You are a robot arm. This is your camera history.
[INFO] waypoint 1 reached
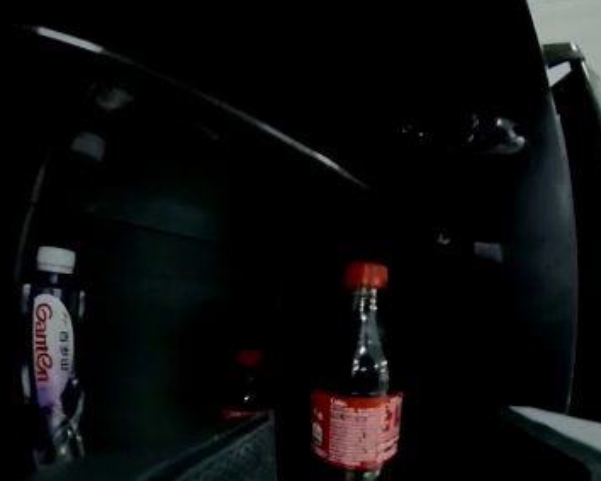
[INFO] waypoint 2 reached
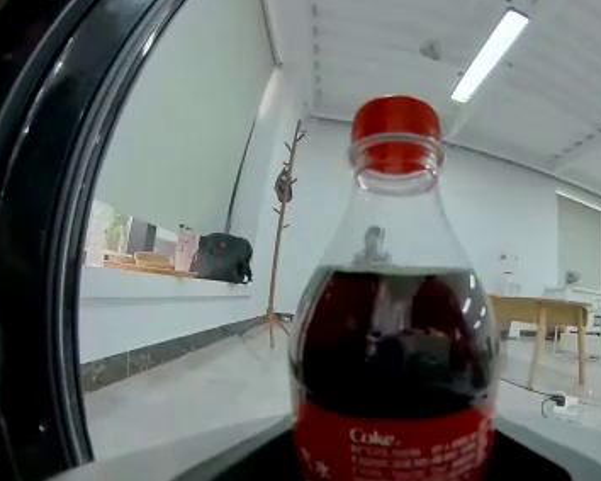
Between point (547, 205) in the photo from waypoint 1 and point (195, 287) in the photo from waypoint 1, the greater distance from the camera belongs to point (195, 287) in the photo from waypoint 1.
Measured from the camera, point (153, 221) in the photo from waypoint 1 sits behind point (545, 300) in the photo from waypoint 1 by 7.0 inches.
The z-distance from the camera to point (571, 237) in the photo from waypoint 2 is 106.8 inches.
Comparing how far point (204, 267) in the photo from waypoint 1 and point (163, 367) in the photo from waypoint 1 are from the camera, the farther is point (204, 267) in the photo from waypoint 1.
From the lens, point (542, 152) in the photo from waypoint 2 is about 109.1 inches away.
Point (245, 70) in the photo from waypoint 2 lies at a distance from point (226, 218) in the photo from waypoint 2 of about 46.3 inches.
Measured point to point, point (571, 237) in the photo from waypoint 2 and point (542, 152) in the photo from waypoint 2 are 60.2 inches apart.
